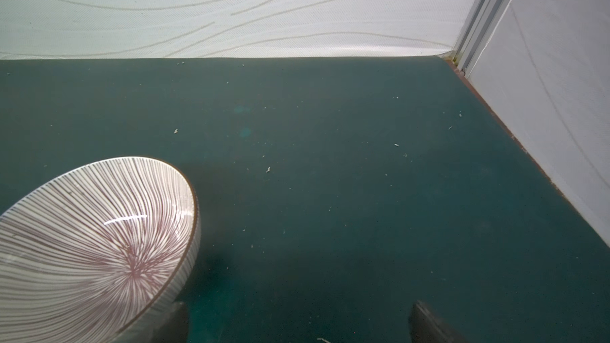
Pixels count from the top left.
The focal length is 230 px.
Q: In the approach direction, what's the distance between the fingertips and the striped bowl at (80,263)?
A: 45 mm
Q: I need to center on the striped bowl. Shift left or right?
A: Left
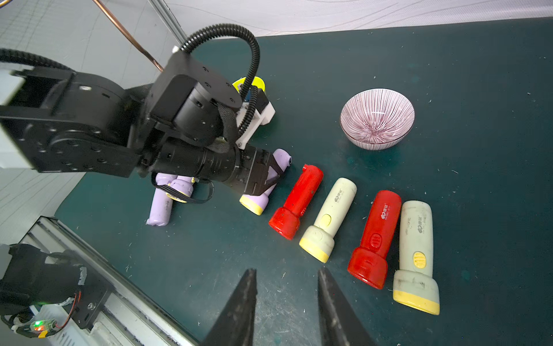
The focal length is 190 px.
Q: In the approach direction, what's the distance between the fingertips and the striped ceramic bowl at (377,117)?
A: 309 mm
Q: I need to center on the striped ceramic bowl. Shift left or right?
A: Right
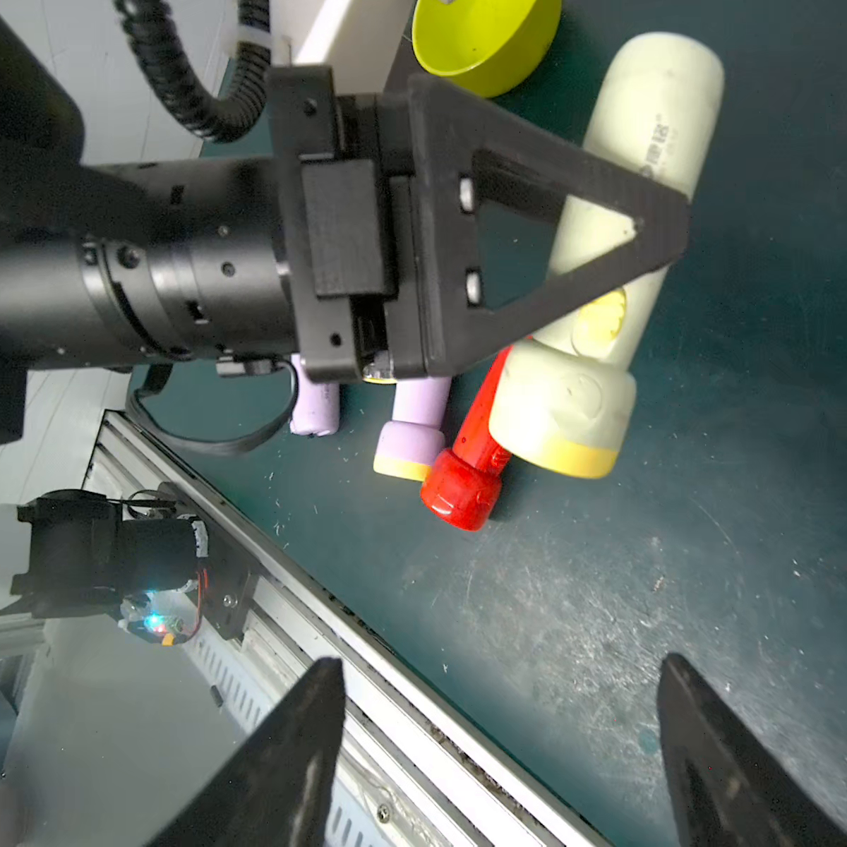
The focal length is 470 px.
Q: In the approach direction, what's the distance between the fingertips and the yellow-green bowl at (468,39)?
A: 386 mm
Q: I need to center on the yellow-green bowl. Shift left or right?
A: Left
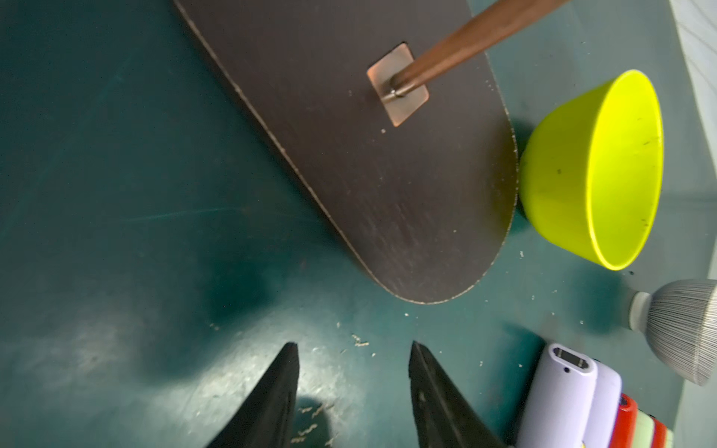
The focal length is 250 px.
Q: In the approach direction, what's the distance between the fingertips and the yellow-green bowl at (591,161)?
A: 68 mm
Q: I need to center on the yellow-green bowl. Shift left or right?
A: Right
